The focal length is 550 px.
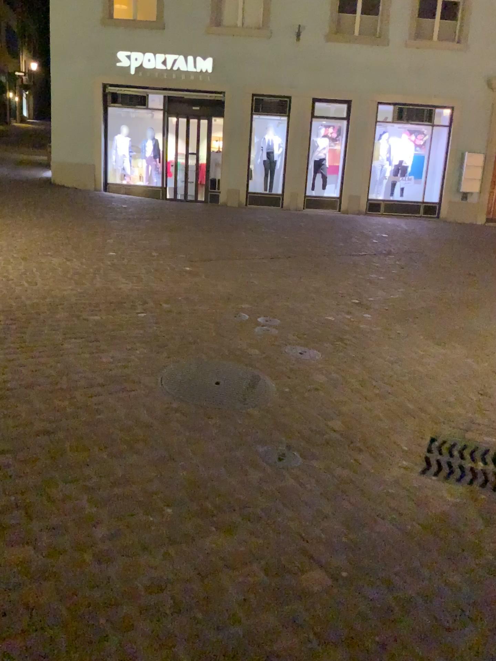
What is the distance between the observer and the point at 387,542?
208 centimetres

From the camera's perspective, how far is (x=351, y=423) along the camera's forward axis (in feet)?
10.1

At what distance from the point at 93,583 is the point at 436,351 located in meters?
3.34

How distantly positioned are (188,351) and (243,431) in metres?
1.11

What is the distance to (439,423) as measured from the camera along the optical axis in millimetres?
3219

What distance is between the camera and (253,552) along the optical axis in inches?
76.5

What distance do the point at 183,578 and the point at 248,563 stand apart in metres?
0.24

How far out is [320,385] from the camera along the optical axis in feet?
11.6

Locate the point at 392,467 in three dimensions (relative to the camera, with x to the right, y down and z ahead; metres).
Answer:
(0.71, 0.70, 2.67)

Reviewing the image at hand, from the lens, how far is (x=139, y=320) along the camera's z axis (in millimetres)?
4309

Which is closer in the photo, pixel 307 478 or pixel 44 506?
pixel 44 506

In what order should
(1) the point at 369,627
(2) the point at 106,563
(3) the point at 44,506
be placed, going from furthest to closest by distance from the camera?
1. (3) the point at 44,506
2. (2) the point at 106,563
3. (1) the point at 369,627

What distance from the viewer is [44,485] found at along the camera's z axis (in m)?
2.17

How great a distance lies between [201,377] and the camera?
3418mm

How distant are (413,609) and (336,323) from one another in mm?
3171

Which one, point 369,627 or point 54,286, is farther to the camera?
point 54,286

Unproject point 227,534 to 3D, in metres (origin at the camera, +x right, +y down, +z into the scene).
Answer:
(-0.07, 0.78, 2.03)

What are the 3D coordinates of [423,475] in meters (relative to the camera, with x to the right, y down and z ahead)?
(0.85, 0.73, 2.64)

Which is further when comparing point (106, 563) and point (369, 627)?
point (106, 563)

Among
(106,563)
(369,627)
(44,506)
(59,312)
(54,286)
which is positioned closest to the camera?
(369,627)

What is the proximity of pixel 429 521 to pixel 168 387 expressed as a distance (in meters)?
1.61

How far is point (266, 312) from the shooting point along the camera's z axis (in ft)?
16.0

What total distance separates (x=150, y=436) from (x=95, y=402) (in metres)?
0.44
